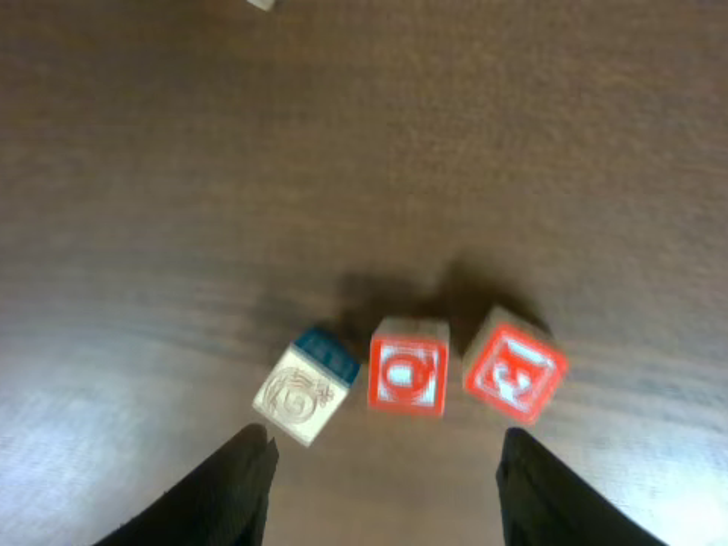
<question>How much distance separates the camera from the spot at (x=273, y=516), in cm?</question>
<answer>24.6 cm</answer>
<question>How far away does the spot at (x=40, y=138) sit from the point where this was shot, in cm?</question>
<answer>24.0 cm</answer>
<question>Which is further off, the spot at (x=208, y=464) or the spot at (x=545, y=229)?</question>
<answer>the spot at (x=545, y=229)</answer>
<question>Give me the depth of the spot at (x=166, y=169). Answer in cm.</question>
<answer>23.0 cm</answer>
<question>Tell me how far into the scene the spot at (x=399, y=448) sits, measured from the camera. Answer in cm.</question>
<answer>22.8 cm</answer>
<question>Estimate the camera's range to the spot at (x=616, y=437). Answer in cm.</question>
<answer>20.8 cm</answer>
